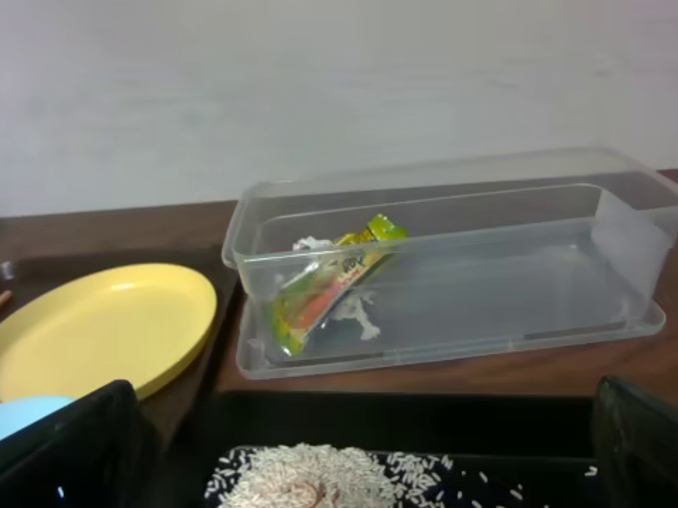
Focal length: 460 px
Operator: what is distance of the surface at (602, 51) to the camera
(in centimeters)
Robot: 51.1 centimeters.
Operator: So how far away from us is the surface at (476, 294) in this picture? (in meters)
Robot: 0.386 meters.
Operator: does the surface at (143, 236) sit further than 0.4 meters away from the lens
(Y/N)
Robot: Y.
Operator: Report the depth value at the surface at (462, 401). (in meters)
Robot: 0.252 meters.
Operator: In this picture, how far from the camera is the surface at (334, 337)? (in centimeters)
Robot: 35.3 centimeters.
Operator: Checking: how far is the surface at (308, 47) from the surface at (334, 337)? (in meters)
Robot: 0.350 meters.
